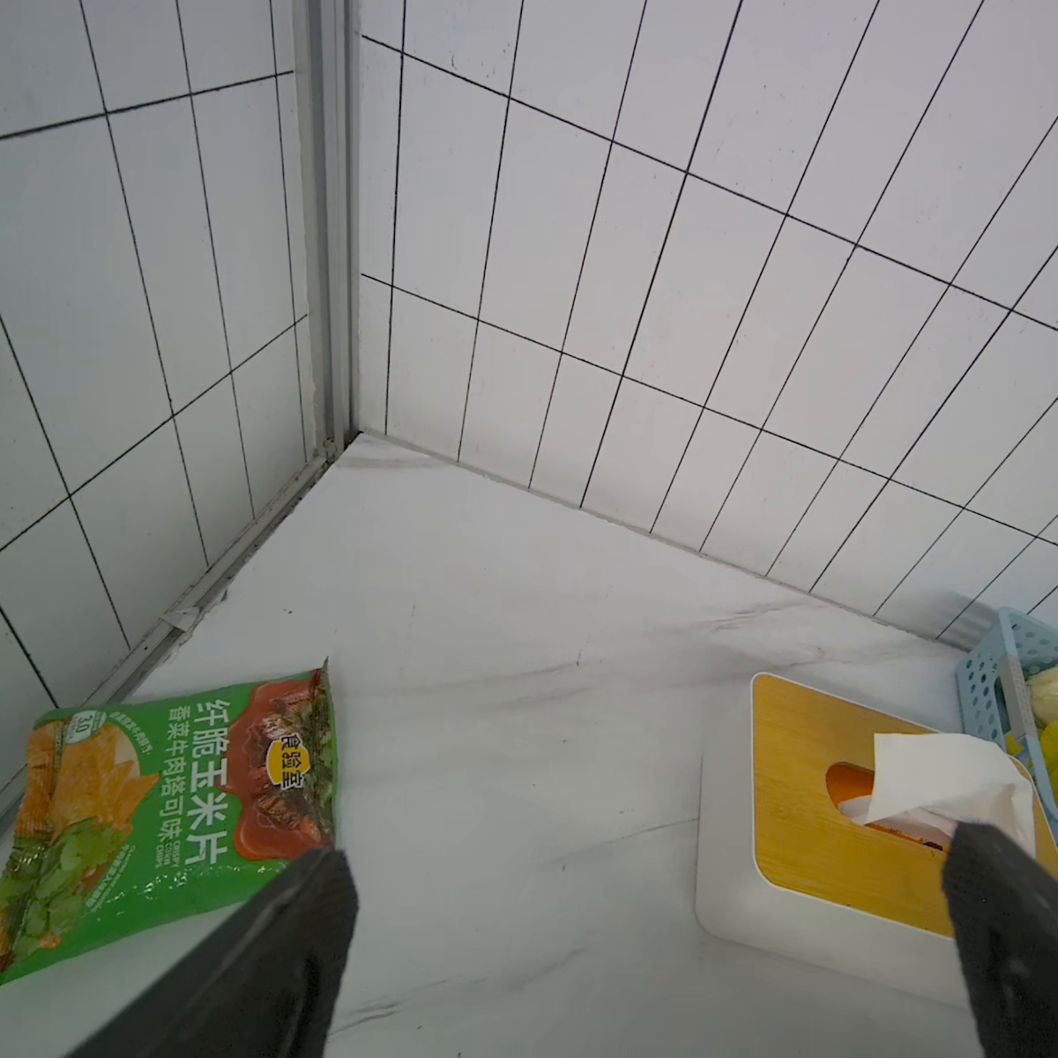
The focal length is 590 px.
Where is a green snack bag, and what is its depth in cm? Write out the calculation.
Pixel: (176, 799)
Edge pixels: (126, 704), (164, 922)
Apparent size = √((164 − 126)² + (922 − 704)²) = 221 px
Real size ≈ 11.1 cm
Depth = focal length × real size ÷ apparent size = 590 × 11.1 ÷ 221 = 29.6 cm
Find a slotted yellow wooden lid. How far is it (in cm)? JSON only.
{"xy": [829, 857], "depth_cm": 32.6}
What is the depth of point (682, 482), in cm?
59.0
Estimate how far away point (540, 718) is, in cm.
43.2
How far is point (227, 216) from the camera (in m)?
0.39
